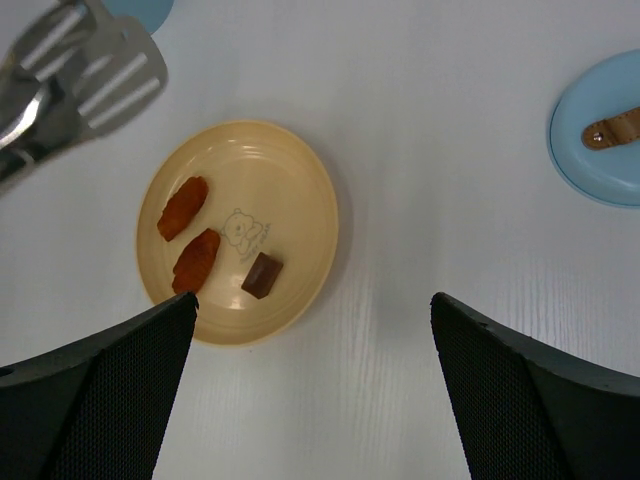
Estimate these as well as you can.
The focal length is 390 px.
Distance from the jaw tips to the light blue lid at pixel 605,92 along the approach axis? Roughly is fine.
17 centimeters
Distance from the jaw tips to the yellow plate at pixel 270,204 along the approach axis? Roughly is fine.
17 centimeters
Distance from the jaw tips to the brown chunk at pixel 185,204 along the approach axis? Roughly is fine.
18 centimeters
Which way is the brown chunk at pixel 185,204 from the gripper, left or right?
left
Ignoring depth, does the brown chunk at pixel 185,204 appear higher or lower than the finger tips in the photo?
higher
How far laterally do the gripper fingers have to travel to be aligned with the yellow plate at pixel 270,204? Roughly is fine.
4 centimeters to the left
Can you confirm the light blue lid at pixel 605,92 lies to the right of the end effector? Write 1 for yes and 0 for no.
1
